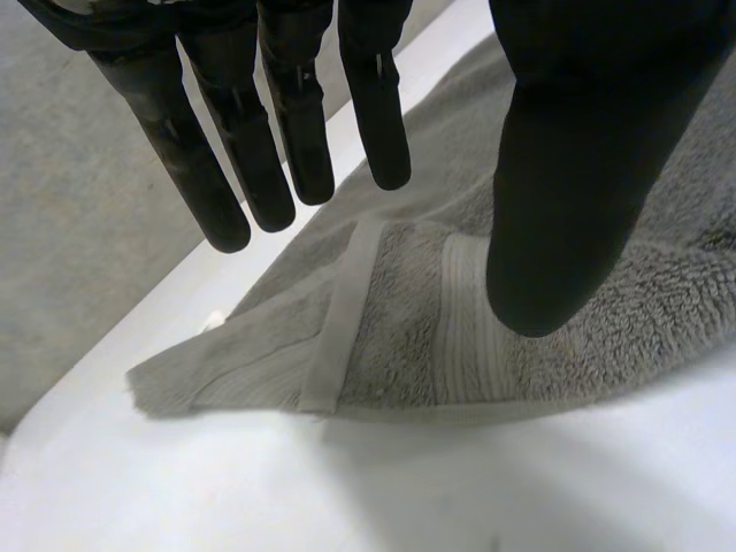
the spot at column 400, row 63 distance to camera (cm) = 70.2
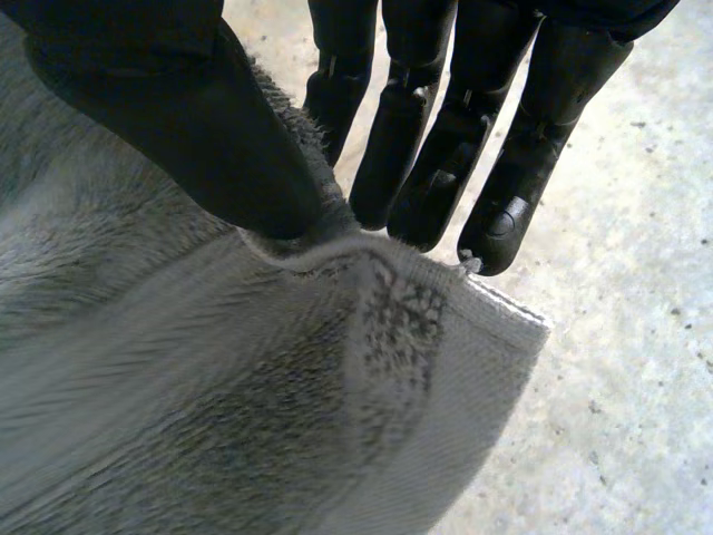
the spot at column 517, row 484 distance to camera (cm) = 48.6
